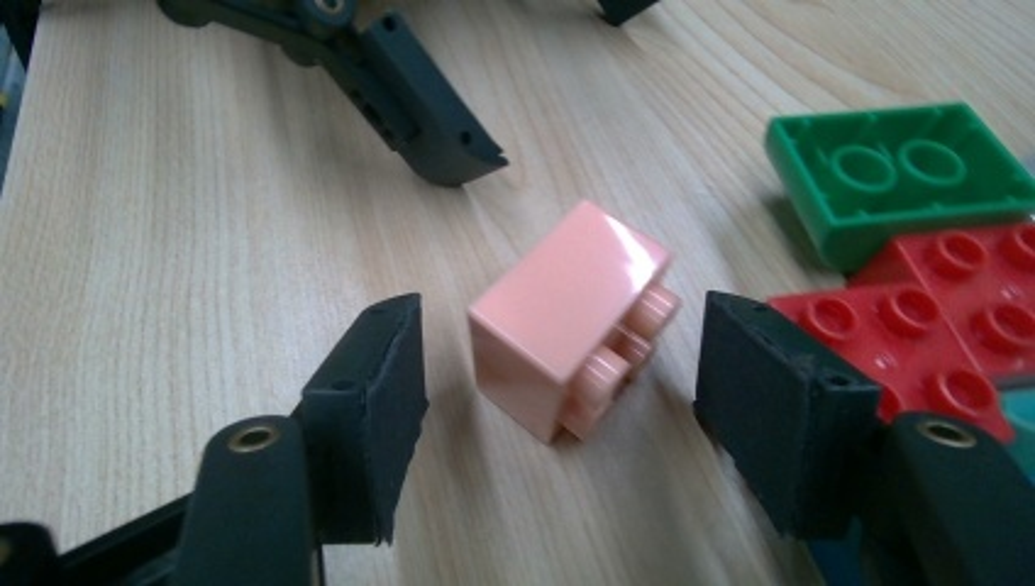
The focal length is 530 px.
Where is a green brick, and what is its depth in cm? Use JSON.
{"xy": [897, 172], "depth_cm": 11.6}
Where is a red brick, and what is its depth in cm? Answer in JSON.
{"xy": [953, 303], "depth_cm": 10.0}
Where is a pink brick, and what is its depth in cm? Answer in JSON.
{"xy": [567, 318], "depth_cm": 7.7}
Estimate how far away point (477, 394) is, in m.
0.109
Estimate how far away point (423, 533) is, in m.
0.095
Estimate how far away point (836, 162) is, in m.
0.114
